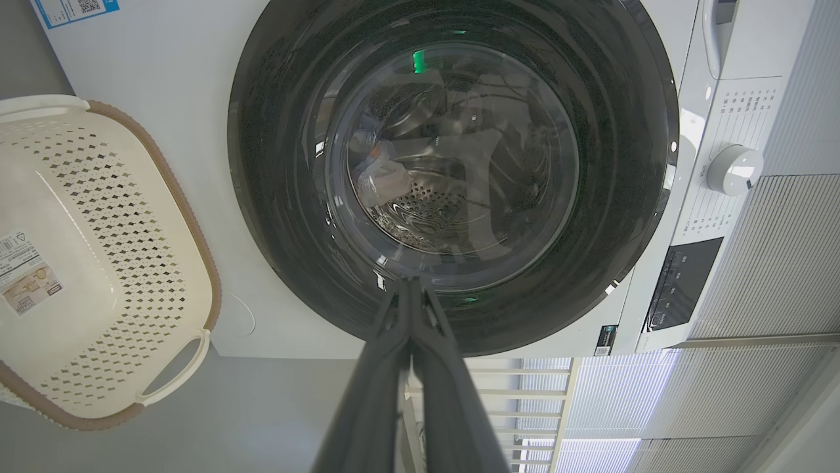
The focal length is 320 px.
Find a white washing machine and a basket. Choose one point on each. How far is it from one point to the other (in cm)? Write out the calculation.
White washing machine: pixel (459, 143), depth ≈ 36.0 cm
Basket: pixel (109, 278), depth ≈ 39.0 cm
Gap across the image ≈ 46.3 cm
Depth gap = 39.0 - 36.0 = 3.0 cm
Distance = sqrt(gap across the image^2 + depth gap^2) = sqrt(46.3^2 + 3.0^2) = 46.4 cm
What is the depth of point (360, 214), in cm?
41.4
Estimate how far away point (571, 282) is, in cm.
36.7
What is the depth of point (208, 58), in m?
0.303
